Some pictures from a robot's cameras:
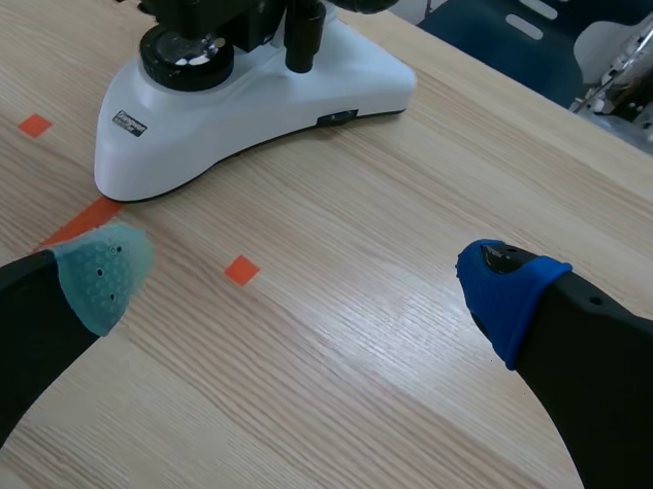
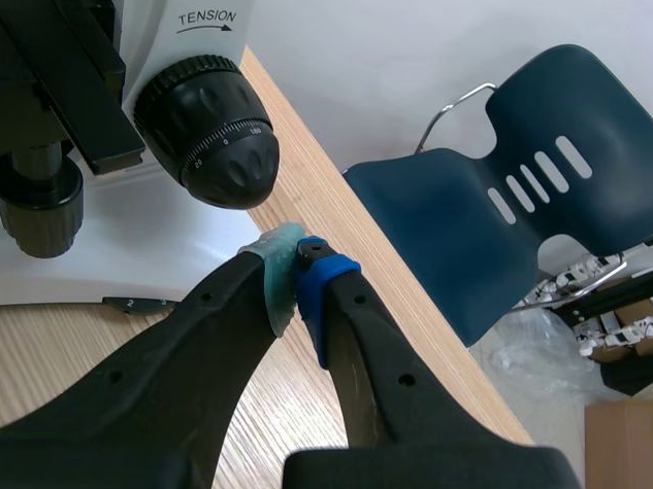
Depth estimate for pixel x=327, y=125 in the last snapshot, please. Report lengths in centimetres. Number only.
115.0
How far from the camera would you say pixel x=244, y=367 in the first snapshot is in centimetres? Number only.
27.2
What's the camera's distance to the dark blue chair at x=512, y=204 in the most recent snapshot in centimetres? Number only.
104.0
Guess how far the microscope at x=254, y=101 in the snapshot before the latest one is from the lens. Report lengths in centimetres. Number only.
30.6
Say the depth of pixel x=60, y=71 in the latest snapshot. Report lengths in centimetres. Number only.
10.5
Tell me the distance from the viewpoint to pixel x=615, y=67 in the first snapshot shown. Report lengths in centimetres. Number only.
142.7
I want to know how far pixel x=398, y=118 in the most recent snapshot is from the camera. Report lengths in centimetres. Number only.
113.2
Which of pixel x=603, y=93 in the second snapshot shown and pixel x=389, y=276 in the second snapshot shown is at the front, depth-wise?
pixel x=389, y=276 in the second snapshot shown
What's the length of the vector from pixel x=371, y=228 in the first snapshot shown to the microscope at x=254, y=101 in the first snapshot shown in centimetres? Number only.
13.8
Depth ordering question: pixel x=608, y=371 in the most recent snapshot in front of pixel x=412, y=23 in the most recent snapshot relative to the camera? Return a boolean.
False
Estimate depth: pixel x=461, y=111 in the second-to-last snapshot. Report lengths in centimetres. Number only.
43.7
